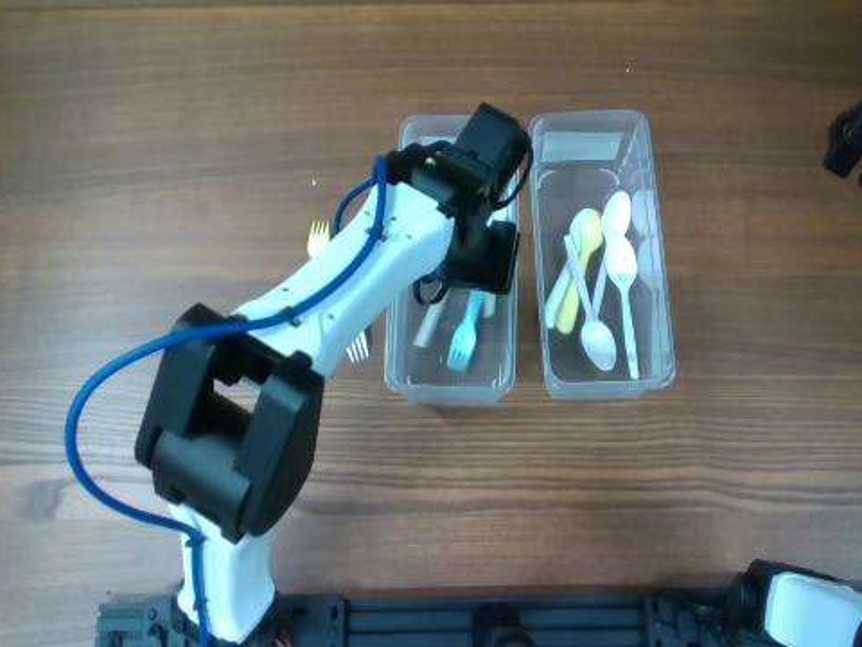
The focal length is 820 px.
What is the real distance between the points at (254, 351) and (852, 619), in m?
0.422
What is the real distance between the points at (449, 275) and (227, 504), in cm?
35.1
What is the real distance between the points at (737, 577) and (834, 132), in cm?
38.8
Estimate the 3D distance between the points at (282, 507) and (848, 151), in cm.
46.5
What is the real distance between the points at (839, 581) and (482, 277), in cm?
40.4
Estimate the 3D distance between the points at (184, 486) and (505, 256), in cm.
38.2
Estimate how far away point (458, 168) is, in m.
0.609
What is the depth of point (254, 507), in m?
0.478
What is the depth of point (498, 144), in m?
0.663
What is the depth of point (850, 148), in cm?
59.0
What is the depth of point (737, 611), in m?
0.716
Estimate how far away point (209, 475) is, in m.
0.486
